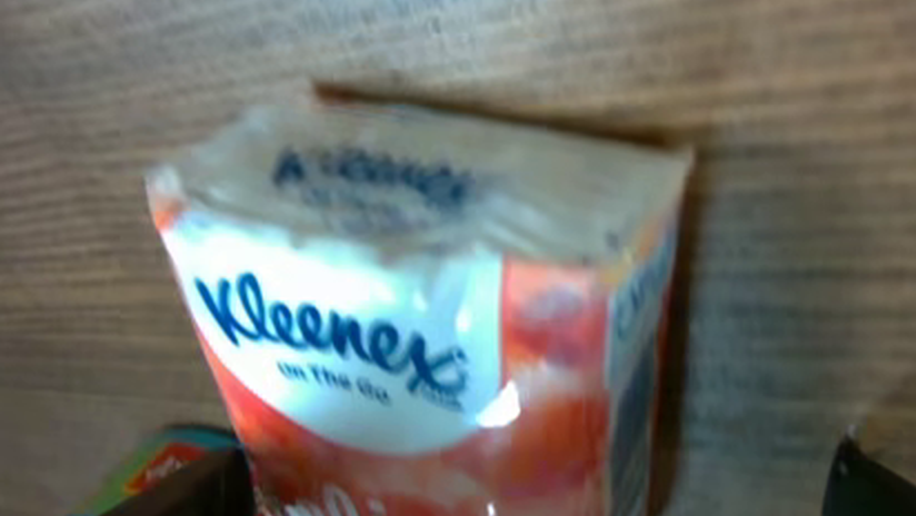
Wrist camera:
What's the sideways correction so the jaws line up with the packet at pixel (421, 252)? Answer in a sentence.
The horizontal offset in the image from the tool tip to the packet at pixel (421, 252) is 0.01 m to the left.
